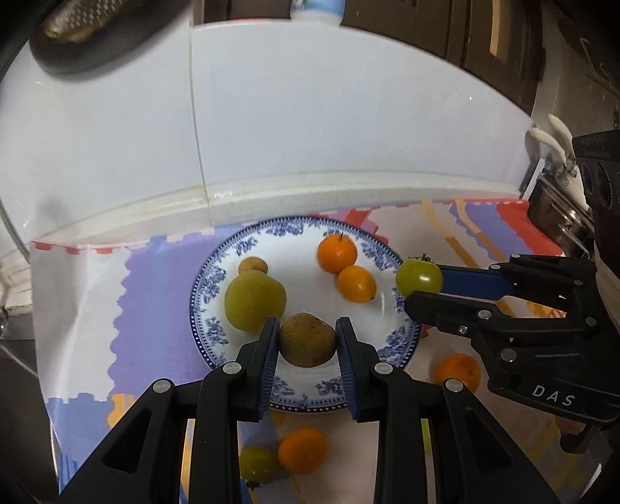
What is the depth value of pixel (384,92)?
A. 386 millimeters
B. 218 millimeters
B
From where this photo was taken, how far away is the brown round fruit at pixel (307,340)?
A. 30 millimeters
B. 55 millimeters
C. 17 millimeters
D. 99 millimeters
D
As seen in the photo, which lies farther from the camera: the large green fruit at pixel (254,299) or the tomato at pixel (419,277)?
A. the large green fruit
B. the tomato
A
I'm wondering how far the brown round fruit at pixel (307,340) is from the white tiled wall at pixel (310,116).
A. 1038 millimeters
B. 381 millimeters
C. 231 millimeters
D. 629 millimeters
C
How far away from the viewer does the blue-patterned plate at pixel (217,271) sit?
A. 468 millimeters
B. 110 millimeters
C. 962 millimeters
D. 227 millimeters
D
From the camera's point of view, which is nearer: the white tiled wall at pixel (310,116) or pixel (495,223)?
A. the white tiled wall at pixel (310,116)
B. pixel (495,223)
A
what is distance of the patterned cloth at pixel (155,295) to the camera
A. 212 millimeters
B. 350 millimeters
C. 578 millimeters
A
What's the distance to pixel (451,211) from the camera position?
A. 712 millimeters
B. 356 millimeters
B
